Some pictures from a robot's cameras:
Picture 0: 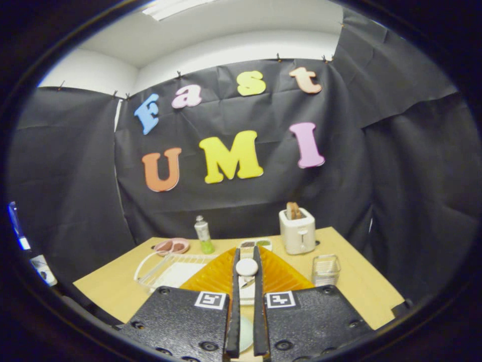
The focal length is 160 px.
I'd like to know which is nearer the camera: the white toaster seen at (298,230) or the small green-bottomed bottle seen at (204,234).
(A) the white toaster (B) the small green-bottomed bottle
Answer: A
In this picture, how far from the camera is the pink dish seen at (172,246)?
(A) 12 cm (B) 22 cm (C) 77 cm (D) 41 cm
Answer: C
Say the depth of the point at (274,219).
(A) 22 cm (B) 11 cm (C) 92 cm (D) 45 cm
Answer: C
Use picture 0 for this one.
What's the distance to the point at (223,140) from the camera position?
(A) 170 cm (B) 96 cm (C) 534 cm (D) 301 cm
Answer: B
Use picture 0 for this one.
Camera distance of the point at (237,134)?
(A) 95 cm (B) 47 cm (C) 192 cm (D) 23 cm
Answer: A
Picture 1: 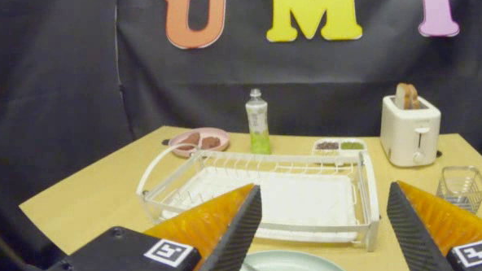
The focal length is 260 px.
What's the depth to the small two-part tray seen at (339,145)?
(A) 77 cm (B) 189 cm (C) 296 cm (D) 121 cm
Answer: A
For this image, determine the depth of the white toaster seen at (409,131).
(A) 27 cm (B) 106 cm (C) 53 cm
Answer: C
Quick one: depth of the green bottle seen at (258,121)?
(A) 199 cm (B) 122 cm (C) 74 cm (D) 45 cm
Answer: C
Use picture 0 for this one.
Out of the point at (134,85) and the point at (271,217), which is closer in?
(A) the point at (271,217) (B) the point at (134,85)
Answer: A
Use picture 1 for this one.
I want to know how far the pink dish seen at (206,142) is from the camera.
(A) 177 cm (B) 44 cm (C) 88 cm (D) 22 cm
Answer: C
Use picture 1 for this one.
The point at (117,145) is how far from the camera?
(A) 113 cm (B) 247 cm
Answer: A
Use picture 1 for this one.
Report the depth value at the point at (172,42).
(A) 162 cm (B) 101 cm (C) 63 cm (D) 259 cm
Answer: B
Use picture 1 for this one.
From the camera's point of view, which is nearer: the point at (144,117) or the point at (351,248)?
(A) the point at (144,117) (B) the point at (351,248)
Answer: B
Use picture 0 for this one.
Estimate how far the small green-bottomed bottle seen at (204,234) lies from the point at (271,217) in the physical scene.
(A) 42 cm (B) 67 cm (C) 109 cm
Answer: A
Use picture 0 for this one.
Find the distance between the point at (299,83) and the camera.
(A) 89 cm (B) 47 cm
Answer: A
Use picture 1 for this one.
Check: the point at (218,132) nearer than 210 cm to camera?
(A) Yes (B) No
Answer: A
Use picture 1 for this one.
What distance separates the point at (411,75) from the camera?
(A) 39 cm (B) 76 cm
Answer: B
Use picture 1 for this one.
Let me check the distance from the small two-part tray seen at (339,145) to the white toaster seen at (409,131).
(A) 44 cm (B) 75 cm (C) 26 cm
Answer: C
